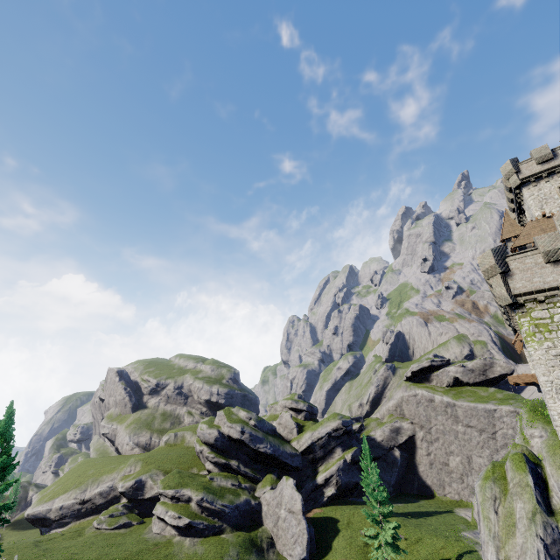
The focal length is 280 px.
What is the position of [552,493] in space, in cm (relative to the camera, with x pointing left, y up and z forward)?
(-1557, -1223, 1600)

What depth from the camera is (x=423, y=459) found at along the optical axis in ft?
173

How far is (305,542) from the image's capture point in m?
36.3

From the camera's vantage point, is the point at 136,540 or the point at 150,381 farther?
the point at 150,381

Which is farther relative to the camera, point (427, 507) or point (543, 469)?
point (427, 507)

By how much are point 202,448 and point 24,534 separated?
4586 centimetres

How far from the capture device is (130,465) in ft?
161

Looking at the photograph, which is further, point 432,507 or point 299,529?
point 432,507

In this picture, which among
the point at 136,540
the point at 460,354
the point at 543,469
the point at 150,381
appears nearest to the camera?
the point at 543,469

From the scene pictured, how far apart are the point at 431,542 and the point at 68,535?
47819 mm

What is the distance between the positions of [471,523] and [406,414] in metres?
19.3

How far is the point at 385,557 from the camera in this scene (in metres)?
29.0

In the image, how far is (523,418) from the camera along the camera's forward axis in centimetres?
3312

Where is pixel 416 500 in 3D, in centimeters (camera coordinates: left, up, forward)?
(-2344, -3783, 4794)

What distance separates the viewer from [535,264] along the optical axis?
1819cm

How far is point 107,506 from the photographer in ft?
149

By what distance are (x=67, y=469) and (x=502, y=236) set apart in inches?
4526

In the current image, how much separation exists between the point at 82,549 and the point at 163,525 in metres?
9.10

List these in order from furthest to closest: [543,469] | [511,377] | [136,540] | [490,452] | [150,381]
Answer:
[150,381] → [490,452] → [136,540] → [511,377] → [543,469]

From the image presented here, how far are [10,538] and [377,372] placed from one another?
282 ft

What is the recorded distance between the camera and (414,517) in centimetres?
4094

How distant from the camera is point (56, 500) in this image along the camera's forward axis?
45.3m

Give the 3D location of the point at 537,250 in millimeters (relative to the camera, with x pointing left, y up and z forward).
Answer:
(-16882, 1920, 18344)
